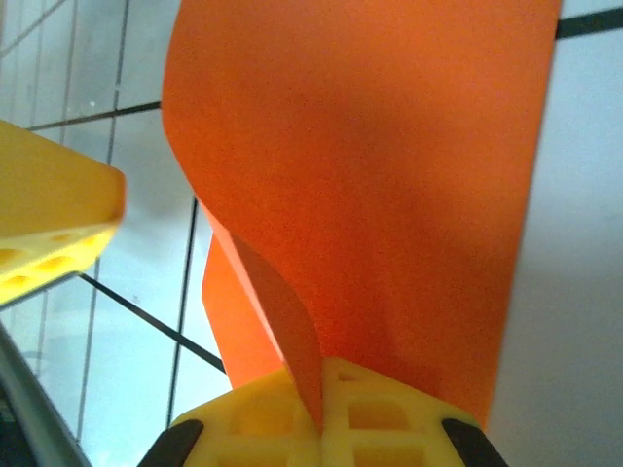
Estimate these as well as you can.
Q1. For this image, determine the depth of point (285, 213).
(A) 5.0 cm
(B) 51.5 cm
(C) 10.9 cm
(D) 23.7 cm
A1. C

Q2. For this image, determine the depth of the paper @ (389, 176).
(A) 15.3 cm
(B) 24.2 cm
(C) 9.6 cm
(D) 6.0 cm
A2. C

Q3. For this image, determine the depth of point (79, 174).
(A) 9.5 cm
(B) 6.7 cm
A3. A

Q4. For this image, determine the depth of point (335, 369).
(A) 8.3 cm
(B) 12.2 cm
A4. A

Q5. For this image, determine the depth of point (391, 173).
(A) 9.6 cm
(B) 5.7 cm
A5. A

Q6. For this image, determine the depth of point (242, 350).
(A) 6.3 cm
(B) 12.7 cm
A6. B

